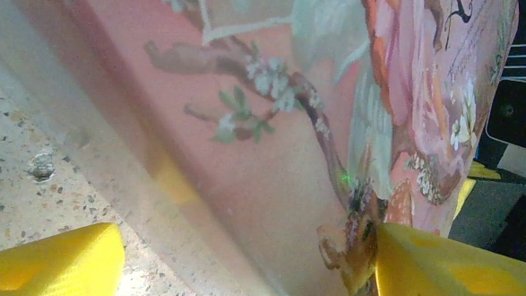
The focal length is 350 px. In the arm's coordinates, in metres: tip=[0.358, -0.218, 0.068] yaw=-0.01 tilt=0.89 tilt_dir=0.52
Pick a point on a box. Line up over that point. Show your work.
Box: at (293, 79)
Where the gripper would land: (243, 242)
Gap right in the picture ≈ -0.014 m (as if seen from straight overhead; perspective puts the point's pixel right of the landing spot)
Gap up in the picture ≈ 0.043 m
Picture right, in the arm's axes = (cos(yaw), sin(yaw)) = (cos(-0.01), sin(-0.01)) = (1.000, -0.010)
Picture up, in the arm's axes = (-sin(yaw), cos(yaw)) = (0.010, 1.000)
Move = gap right × picture right + gap up × picture up = -0.014 × (1.000, -0.010) + 0.043 × (0.010, 1.000) = (-0.014, 0.043) m
New position = tip + move = (0.358, -0.218) + (-0.014, 0.043) = (0.344, -0.175) m
Distance to move = √((-0.014)² + 0.043²) = 0.045 m
Lined up already (within 0.02 m)? 0.045 ≥ 0.02, so no
